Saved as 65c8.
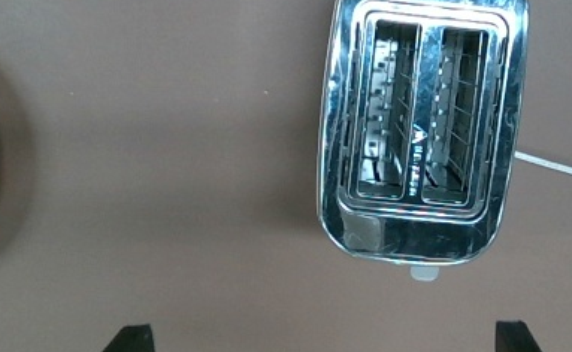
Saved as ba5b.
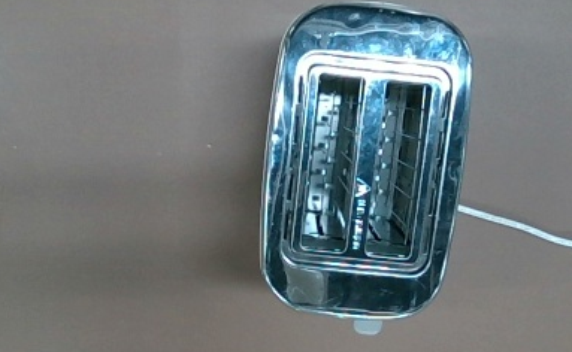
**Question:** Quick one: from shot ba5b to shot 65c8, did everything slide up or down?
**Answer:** up

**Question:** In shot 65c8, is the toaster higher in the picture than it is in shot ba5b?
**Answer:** yes

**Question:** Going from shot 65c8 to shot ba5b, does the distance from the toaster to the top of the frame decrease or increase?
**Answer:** increase

